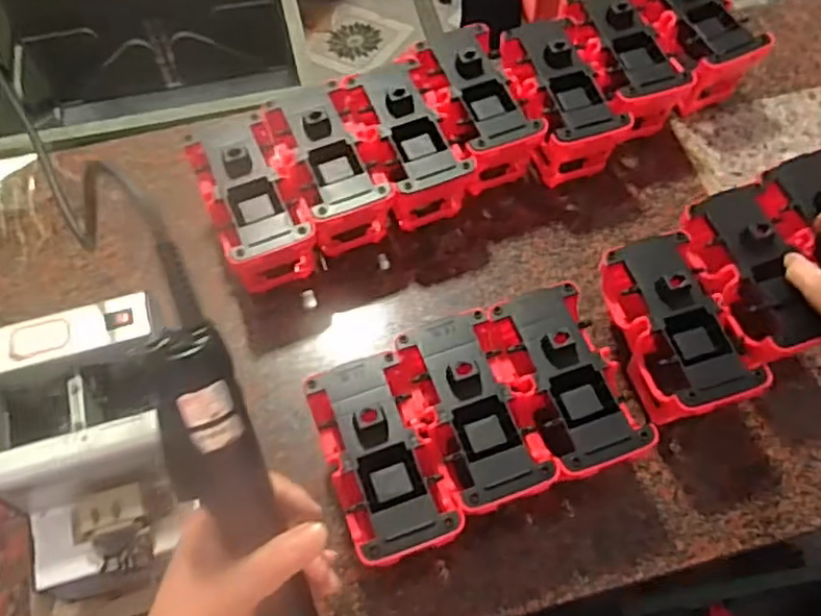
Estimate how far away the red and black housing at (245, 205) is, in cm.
64.6
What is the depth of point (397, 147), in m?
0.628
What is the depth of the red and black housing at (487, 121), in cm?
69.3
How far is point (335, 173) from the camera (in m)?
0.621
